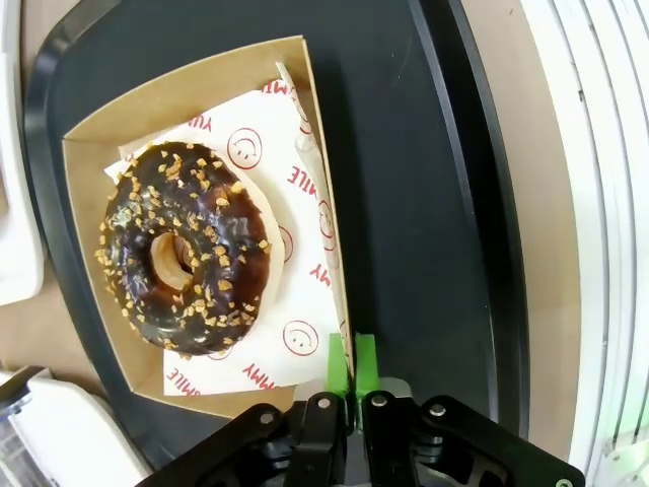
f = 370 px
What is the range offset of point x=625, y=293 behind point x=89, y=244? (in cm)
About 8.2 cm
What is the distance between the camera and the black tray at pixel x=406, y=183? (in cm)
About 14.5 cm
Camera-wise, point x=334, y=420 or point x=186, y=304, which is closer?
Point x=334, y=420
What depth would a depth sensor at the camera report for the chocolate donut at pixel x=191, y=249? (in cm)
About 13.5 cm
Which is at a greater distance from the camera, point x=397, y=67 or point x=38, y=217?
Point x=38, y=217
